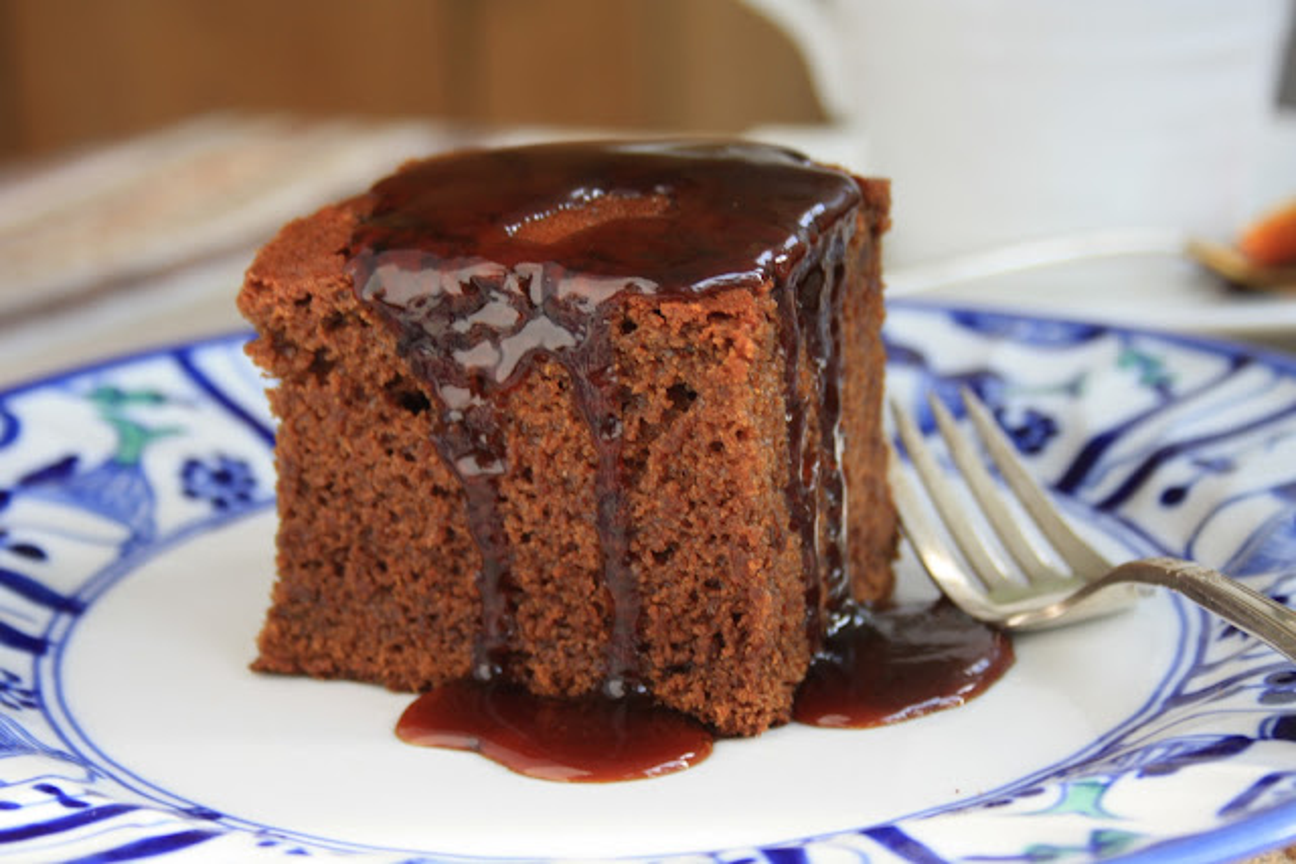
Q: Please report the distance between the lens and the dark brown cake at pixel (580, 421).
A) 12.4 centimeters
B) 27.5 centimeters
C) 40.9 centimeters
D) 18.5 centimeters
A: B
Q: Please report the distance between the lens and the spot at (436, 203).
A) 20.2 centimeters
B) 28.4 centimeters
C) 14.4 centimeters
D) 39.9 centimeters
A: B
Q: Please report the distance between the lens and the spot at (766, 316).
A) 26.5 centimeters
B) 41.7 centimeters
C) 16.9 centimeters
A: A
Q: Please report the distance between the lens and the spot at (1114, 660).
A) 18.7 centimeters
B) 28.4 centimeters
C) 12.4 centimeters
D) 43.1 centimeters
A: B
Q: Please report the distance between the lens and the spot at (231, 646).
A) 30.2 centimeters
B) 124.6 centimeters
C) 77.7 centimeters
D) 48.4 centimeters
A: A
